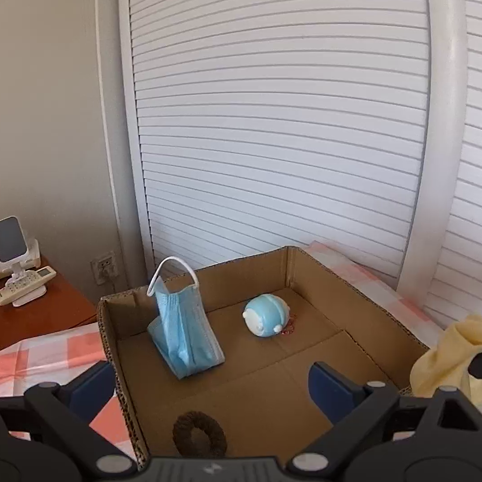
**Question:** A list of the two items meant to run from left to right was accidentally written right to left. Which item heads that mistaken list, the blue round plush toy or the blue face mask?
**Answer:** the blue round plush toy

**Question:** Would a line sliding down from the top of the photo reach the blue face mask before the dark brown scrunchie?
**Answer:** yes

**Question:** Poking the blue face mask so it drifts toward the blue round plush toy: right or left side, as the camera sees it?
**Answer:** left

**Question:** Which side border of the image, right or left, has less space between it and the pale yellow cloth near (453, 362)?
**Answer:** right

